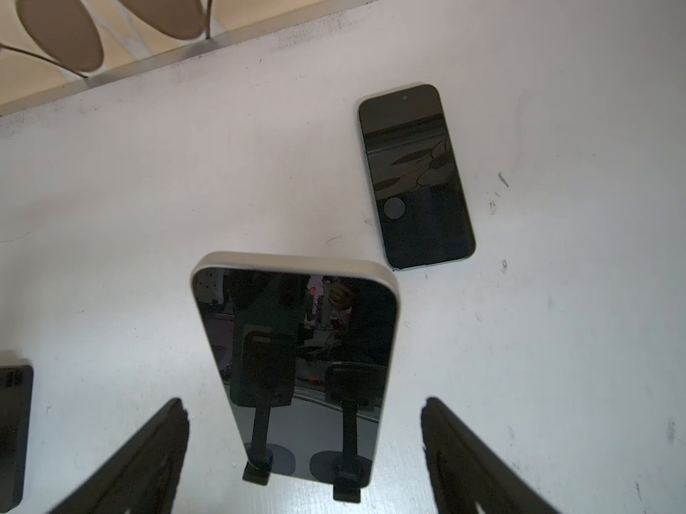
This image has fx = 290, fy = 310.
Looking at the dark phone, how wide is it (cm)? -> approximately 7.4 cm
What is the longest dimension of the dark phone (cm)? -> approximately 15.2 cm
